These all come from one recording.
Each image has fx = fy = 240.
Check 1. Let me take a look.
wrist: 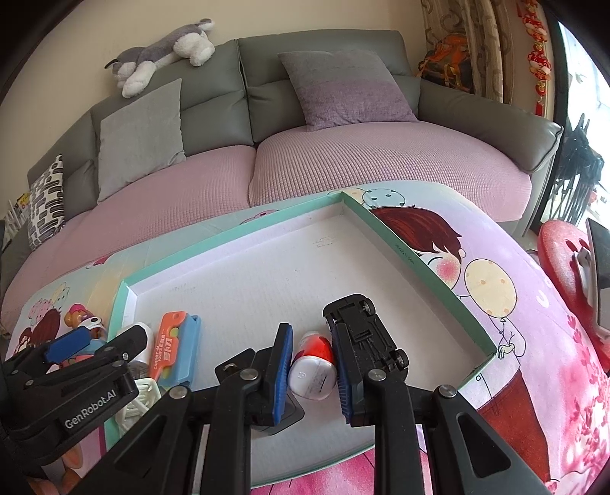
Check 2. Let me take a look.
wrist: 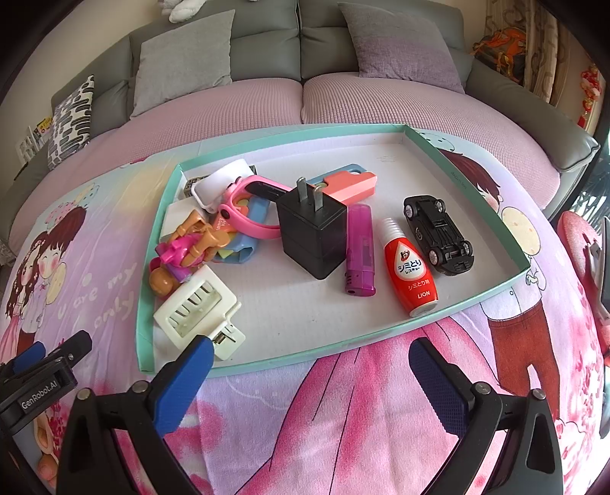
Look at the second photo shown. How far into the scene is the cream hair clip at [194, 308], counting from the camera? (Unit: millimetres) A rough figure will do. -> 131 millimetres
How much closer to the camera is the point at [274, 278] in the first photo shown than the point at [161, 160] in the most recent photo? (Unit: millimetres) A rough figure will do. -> 68 millimetres
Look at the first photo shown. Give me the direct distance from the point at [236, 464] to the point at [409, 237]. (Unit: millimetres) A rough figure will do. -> 241 millimetres
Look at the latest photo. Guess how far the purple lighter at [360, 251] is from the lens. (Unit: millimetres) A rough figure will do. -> 161 millimetres
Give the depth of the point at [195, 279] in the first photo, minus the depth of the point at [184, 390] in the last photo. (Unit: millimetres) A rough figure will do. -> 160 millimetres
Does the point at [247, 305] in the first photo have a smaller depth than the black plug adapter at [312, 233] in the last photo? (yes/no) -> no
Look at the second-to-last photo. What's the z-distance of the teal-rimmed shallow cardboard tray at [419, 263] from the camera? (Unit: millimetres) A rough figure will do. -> 175 millimetres
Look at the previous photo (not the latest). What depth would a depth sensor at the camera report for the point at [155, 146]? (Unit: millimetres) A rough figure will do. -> 581 millimetres
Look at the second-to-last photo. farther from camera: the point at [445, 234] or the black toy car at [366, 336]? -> the point at [445, 234]
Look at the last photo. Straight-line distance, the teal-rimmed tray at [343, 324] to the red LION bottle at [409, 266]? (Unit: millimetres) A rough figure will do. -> 57 millimetres
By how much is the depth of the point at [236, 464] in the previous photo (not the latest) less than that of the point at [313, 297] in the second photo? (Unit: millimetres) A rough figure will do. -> 118 millimetres
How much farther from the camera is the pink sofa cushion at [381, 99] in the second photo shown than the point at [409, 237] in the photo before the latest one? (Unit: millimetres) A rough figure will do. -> 150 millimetres
